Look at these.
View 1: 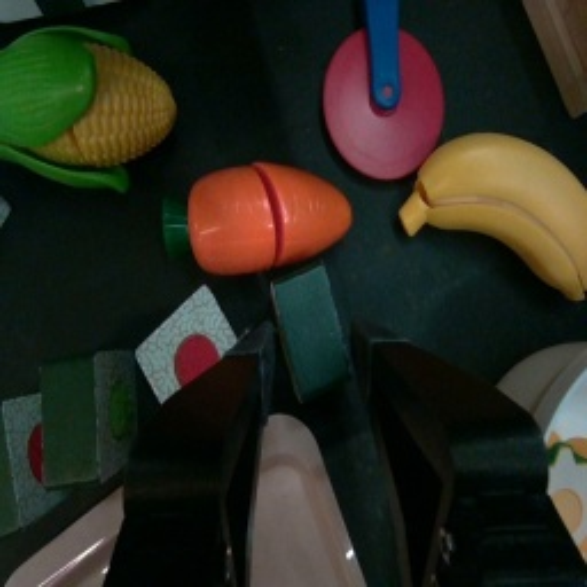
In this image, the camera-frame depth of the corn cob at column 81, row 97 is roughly 0.133 metres.
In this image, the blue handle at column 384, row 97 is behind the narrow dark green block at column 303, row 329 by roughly 0.025 metres.
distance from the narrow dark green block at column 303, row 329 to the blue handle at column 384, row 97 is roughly 0.085 metres
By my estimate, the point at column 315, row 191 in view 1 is 0.139 metres from the camera.
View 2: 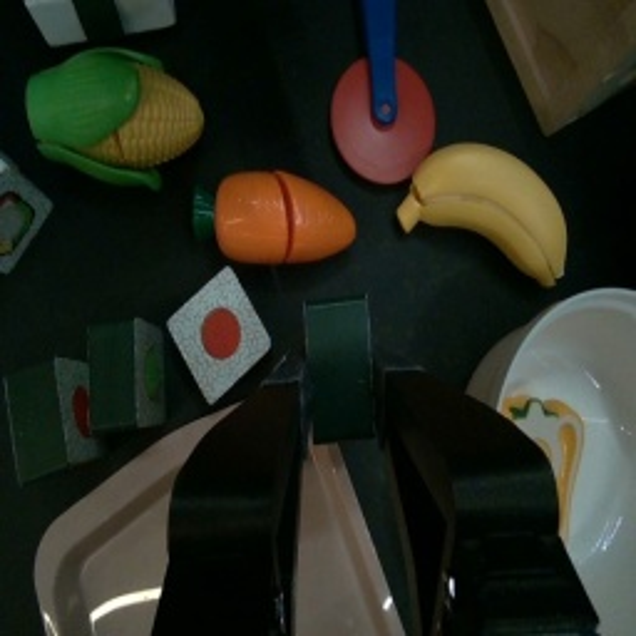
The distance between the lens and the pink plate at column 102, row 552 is 0.177 metres.
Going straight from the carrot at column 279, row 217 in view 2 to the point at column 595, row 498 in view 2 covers 0.178 metres.
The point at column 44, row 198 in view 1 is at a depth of 0.162 metres.
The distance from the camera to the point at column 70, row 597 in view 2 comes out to 0.172 metres.
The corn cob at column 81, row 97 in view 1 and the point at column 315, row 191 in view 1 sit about 0.091 metres from each other.
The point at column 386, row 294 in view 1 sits 0.161 metres from the camera.
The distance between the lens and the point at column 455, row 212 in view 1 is 0.147 metres.
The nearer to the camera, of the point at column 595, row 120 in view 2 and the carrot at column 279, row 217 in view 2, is the carrot at column 279, row 217 in view 2.
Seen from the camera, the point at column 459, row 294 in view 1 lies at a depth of 0.162 metres.
